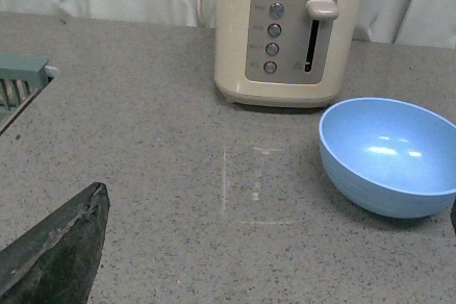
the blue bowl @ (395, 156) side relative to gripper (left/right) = Right
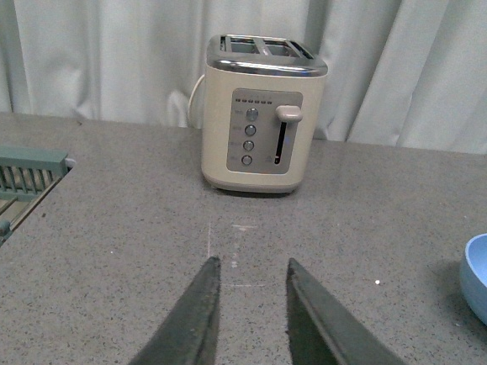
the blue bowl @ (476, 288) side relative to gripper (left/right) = Right
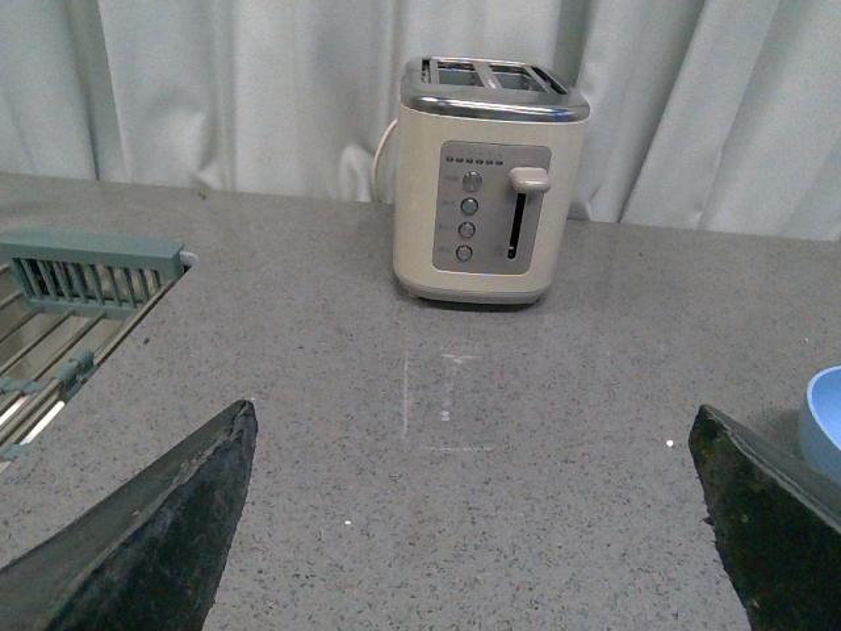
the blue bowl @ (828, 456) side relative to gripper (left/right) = Right
